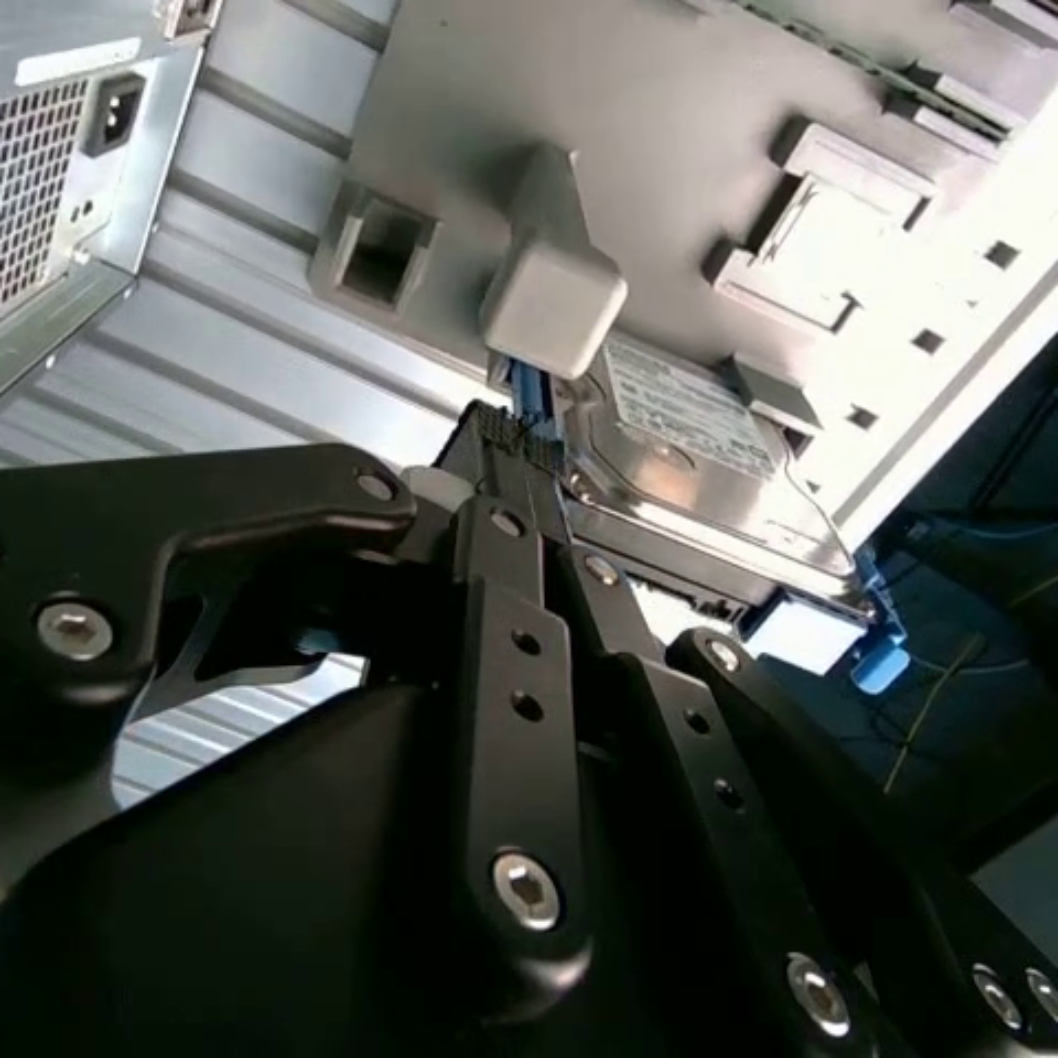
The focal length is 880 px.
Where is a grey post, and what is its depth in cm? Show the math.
Pixel: (554, 298)
Opposite edges: (507, 247), (627, 282)
Size in pixels = √((627 - 507)² + (282 - 247)²) = 125 px
Actual size ≈ 3.0 cm
Distance from the camera = focal length × actual size / size in pixels = 880 × 3.0 / 125 = 21.1 cm
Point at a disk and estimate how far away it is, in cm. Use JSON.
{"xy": [715, 452], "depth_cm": 27.5}
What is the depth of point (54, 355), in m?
0.288
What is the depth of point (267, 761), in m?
0.074
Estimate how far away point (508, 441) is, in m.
0.160
